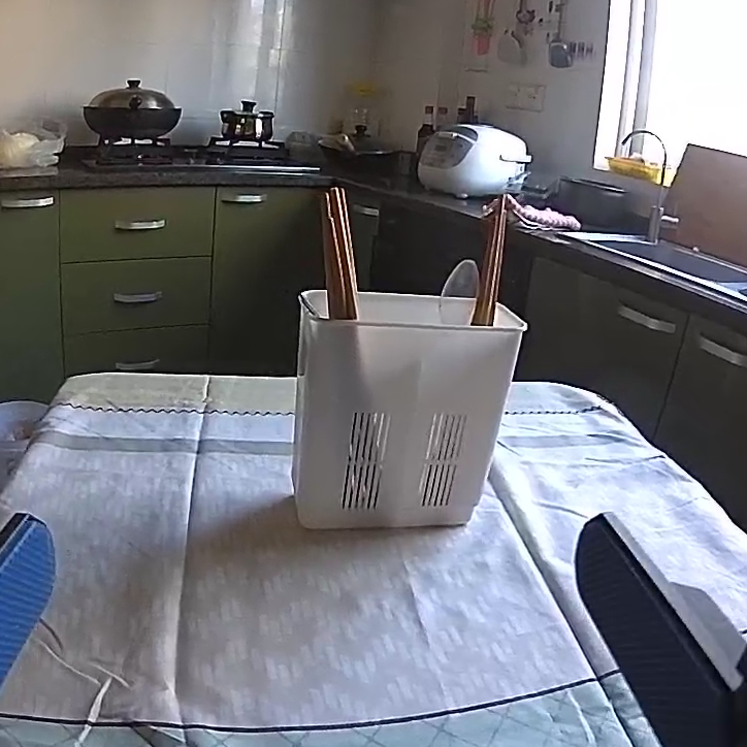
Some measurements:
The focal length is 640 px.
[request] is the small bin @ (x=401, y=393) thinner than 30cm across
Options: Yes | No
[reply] Yes
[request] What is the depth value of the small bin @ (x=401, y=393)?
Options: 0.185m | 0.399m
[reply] 0.399m
